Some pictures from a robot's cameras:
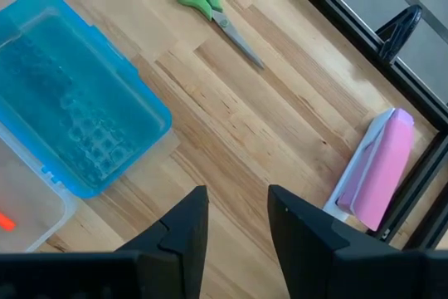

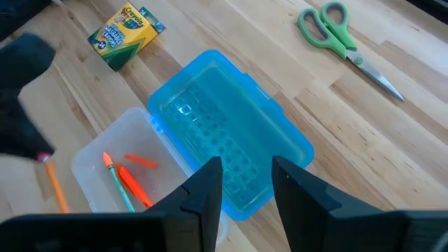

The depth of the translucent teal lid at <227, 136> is 332 millimetres.
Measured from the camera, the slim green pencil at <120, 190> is 334 millimetres away.
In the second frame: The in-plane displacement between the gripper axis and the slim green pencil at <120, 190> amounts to 171 millimetres left and 151 millimetres down.
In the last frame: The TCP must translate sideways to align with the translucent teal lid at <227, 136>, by 12 millimetres left.
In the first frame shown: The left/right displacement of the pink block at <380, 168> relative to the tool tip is 179 millimetres right.
